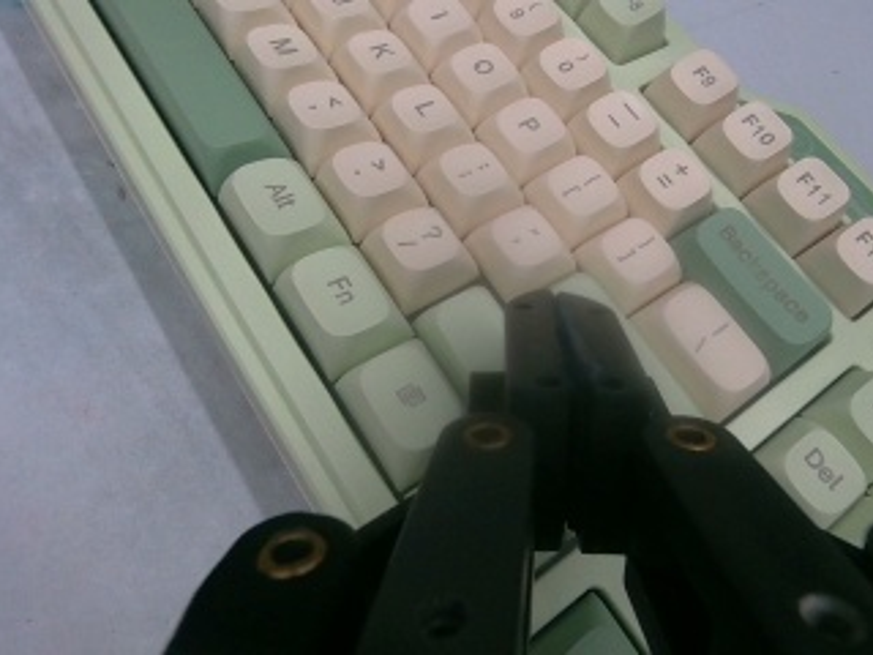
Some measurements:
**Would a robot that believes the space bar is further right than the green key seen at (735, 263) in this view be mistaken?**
yes

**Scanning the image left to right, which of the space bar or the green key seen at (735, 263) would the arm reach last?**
the green key

